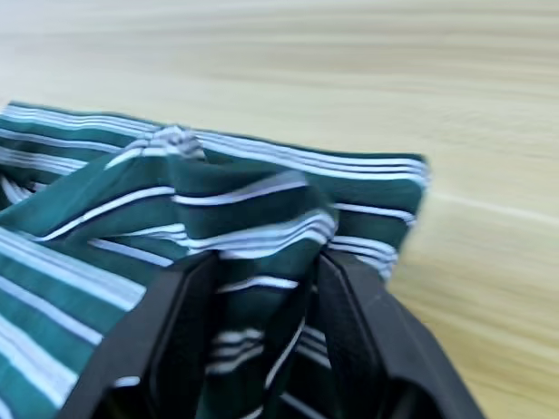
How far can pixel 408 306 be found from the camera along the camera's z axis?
0.307ft

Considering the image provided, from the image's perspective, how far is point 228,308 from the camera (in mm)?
88

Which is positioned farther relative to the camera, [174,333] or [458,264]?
[458,264]

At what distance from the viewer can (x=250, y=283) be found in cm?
9.0

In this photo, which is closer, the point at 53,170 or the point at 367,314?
the point at 367,314

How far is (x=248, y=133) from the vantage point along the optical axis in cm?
15.4

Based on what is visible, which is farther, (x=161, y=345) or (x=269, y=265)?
(x=269, y=265)

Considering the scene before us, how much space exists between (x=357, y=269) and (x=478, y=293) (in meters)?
0.052

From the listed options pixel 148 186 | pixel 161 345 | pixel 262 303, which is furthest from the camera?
pixel 148 186

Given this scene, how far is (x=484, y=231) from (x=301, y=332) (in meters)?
0.078

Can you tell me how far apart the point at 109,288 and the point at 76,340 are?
0.066 feet

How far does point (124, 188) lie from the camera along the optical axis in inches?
4.50

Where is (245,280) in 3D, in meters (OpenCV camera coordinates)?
(-0.011, 0.024, 0.091)

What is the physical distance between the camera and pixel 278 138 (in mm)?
148

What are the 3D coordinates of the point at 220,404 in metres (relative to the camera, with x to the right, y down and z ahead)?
(-0.017, 0.055, 0.075)

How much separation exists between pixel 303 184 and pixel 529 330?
8.7 centimetres

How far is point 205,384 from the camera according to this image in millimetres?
75

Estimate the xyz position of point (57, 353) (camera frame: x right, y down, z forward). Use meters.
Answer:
(-0.080, 0.052, 0.095)

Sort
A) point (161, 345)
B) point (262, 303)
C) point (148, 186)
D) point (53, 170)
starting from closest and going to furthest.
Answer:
point (161, 345), point (262, 303), point (148, 186), point (53, 170)

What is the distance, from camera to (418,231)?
0.105m

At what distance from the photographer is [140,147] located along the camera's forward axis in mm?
117
